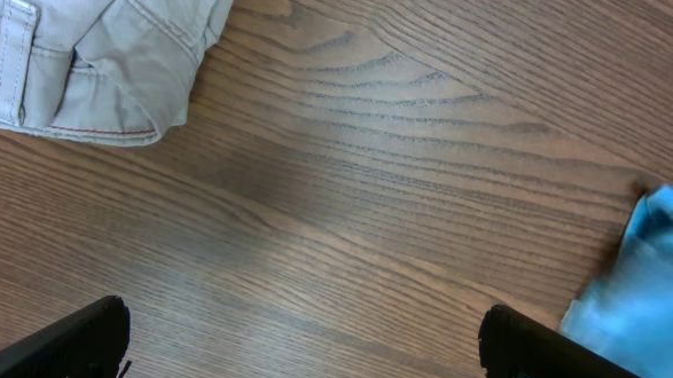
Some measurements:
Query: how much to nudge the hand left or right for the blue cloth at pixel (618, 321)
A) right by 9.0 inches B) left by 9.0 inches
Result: A) right by 9.0 inches
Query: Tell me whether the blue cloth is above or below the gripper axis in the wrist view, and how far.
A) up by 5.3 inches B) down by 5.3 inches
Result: B) down by 5.3 inches
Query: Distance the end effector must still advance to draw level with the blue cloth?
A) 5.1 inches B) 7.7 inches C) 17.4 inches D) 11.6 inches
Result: A) 5.1 inches
